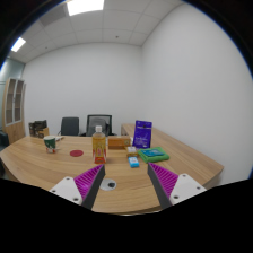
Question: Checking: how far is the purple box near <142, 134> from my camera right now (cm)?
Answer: 66.1 centimetres

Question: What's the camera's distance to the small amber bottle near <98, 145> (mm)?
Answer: 439 millimetres

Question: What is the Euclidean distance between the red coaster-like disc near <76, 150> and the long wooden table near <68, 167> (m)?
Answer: 0.194 metres

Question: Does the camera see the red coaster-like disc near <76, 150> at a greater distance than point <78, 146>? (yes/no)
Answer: no

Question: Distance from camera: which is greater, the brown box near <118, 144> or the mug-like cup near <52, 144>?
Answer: the brown box

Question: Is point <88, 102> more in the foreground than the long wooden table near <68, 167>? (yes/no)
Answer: no

